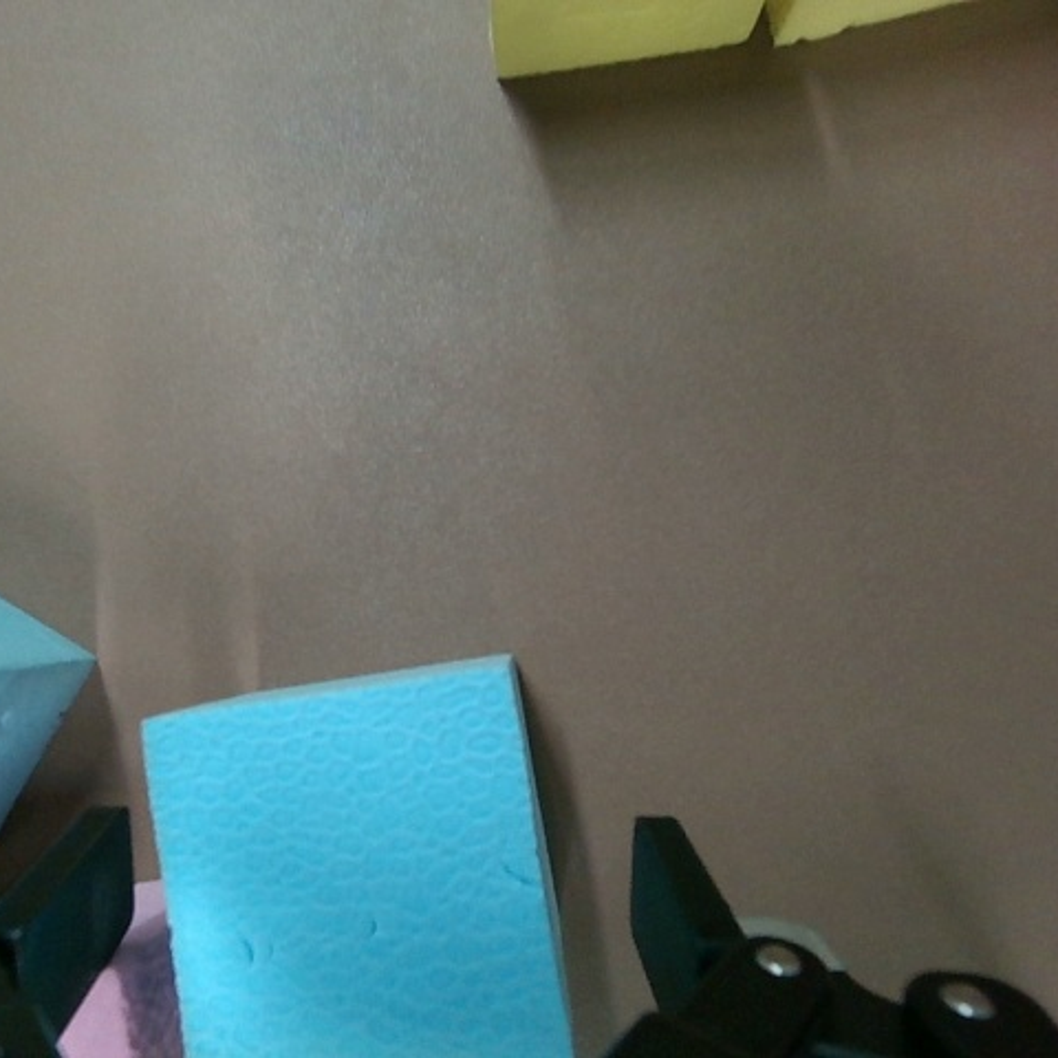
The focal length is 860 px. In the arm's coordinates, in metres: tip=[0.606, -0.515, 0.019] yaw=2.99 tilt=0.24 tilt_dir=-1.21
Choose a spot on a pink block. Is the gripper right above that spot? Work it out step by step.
Pink block: pixel (128, 1015)
Where the gripper would land: (382, 861)
Gap right in the image ≈ -0.056 m
Gap up in the image ≈ -0.035 m
Image right, in the arm's axes = (cos(yaw), sin(yaw)) = (cos(2.99), sin(2.99)) = (-0.989, 0.151)
Image up, in the arm's axes = (-sin(yaw), cos(yaw)) = (-0.151, -0.989)
Move = gap right × image right + gap up × image up = -0.056 × (-0.989, 0.151) + (-0.035) × (-0.151, -0.989) = (0.061, 0.026) m
New position = tip + move = (0.606, -0.515) + (0.061, 0.026) = (0.667, -0.489) m
Distance to move = √(0.061² + 0.026²) = 0.066 m
Lined up (within 0.02 m)? 0.066 ≥ 0.02, so no
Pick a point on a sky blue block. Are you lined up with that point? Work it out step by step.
Sky blue block: pixel (349, 827)
Where the gripper would land: (382, 861)
Gap right in the image ≈ 0.002 m
Gap up in the image ≈ 0.013 m
Image right, in the arm's axes = (cos(yaw), sin(yaw)) = (cos(2.99), sin(2.99)) = (-0.989, 0.151)
Image up, in the arm's axes = (-sin(yaw), cos(yaw)) = (-0.151, -0.989)
Move = gap right × image right + gap up × image up = 0.002 × (-0.989, 0.151) + 0.013 × (-0.151, -0.989) = (-0.004, -0.013) m
New position = tip + move = (0.606, -0.515) + (-0.004, -0.013) = (0.602, -0.528) m
Distance to move = √((-0.004)² + (-0.013)²) = 0.014 m
Lined up (within 0.02 m)? 0.014 < 0.02, so yes
